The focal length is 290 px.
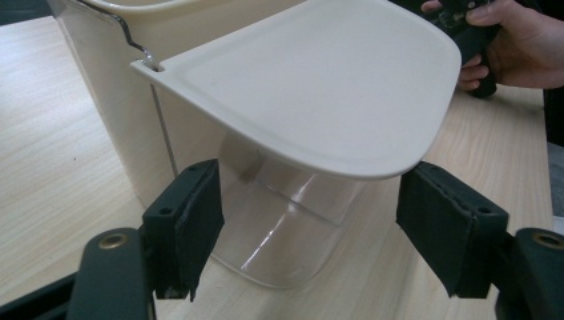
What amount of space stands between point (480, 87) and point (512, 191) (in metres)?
0.152

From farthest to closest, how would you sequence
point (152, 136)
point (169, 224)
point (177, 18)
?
point (152, 136) > point (177, 18) > point (169, 224)

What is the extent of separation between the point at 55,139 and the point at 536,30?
43.7cm

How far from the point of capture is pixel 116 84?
0.359 feet

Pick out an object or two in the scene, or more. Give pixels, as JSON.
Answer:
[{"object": "lid", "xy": [319, 87]}]

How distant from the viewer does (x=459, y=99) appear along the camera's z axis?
1.149 feet

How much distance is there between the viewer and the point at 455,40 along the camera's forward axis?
285 mm

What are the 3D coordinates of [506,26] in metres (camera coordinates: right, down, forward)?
(0.216, -0.129, 0.276)

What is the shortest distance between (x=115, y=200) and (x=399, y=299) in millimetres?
195

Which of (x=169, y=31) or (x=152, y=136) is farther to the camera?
(x=152, y=136)

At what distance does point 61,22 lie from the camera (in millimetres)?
106

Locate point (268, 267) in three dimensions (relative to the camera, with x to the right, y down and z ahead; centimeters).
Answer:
(-0.9, 6.5, 17.7)

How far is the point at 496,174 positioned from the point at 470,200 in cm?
24.1

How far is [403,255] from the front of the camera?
0.632 feet

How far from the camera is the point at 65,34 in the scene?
0.361ft

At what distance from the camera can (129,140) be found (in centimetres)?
13.8

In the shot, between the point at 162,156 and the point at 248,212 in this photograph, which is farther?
the point at 248,212

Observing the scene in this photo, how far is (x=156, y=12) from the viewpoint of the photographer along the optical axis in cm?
9.0
